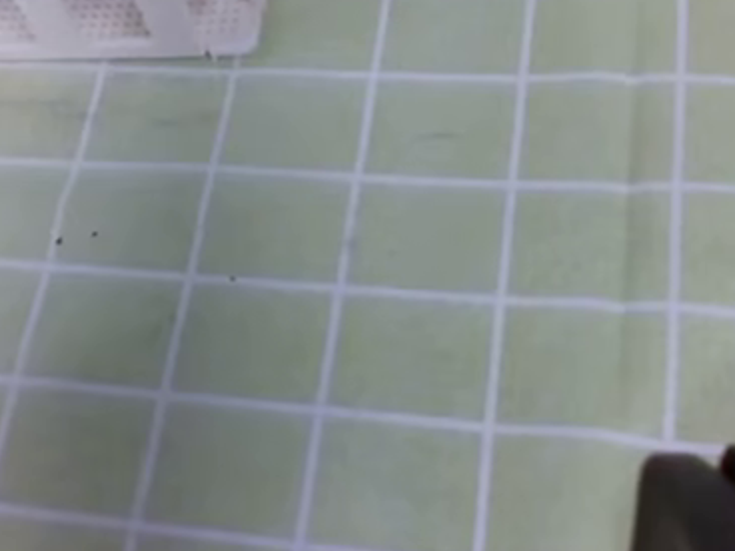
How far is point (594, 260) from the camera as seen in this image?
35.6 centimetres

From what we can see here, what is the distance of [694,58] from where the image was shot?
0.384m

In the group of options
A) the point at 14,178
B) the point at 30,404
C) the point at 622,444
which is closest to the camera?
the point at 622,444

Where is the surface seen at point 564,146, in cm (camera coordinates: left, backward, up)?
(-5.9, -37.5, 3.9)

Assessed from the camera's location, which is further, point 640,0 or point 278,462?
point 640,0

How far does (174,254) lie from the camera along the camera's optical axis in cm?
37.4

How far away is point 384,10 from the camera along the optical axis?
0.408 meters

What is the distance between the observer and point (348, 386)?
13.64 inches

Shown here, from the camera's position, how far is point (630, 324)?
0.345m

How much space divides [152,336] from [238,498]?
5.9 cm

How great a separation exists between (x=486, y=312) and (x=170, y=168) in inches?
4.47

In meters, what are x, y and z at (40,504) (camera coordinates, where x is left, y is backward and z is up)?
(0.093, -0.340, -0.065)

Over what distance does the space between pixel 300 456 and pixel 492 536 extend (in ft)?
0.185

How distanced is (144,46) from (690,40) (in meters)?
0.173

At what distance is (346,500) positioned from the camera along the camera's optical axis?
13.02 inches

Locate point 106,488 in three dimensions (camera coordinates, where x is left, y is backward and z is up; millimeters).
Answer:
(74, -340, -61)

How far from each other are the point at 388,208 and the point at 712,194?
0.303 ft

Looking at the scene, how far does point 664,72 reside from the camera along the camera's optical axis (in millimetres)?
383

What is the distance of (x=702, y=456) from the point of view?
32.6cm

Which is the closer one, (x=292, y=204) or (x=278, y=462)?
(x=278, y=462)

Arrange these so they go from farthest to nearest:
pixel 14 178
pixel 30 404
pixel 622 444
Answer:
pixel 14 178 > pixel 30 404 > pixel 622 444

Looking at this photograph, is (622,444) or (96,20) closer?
(622,444)

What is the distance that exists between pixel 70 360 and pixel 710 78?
0.210m
